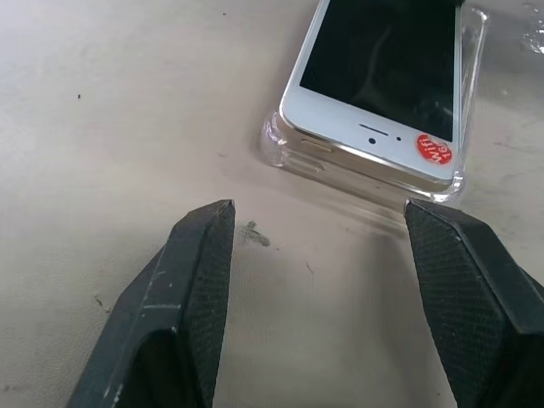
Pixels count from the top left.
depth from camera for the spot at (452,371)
7.8 cm
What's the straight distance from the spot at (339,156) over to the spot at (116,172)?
6.2 cm
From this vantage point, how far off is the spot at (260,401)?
7.8 cm
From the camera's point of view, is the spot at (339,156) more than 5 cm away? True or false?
true
